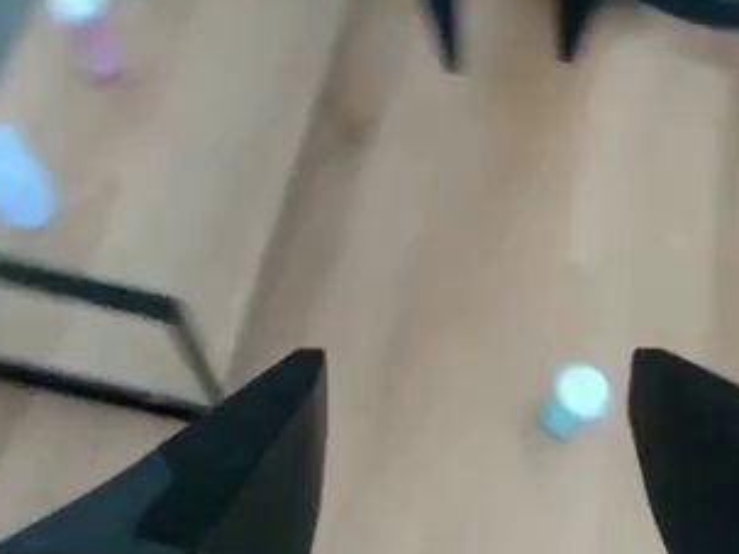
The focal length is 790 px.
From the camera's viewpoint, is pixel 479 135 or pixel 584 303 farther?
pixel 479 135

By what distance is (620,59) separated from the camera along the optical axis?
0.574 meters

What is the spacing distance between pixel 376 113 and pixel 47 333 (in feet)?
0.849

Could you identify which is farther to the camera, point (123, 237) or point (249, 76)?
point (249, 76)

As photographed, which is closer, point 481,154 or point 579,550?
point 579,550

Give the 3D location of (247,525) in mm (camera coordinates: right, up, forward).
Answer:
(-11, -23, 74)

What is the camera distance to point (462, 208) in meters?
0.520

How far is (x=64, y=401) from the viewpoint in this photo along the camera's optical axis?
18.15 inches

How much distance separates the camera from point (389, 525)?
439 millimetres

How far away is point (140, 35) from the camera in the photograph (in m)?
0.511

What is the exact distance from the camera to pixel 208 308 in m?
0.437

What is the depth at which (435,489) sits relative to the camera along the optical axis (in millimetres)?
448

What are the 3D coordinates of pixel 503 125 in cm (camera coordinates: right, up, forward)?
(9.5, 10.7, 54.8)

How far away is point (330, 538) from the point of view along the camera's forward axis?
0.436 m

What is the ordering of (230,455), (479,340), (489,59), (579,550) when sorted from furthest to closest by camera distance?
(489,59)
(479,340)
(579,550)
(230,455)

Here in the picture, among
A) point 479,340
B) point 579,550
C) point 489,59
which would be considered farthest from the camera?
point 489,59

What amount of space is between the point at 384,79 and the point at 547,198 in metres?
0.145

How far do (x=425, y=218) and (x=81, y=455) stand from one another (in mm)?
251

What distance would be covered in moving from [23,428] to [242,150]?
8.01 inches

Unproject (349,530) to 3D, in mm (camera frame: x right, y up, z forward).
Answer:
(-10, -139, 438)

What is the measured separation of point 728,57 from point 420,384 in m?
0.351

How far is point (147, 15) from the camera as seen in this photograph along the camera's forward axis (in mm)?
517

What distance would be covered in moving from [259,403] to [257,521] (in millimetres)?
14
